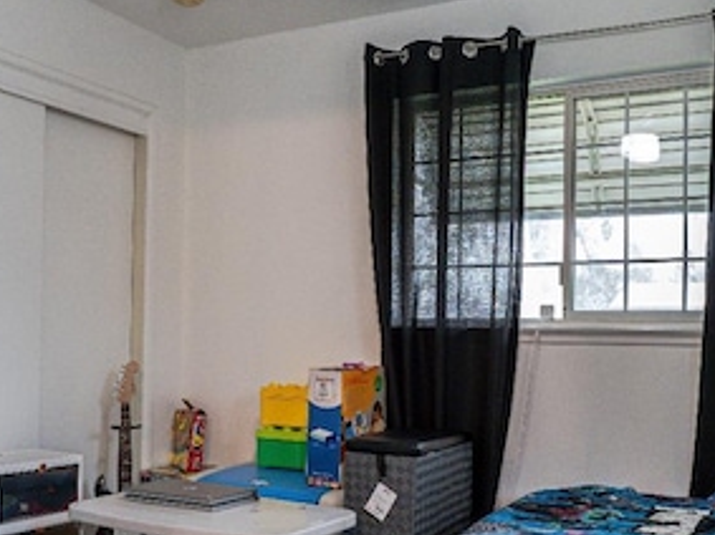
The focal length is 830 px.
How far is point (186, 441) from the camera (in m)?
3.955
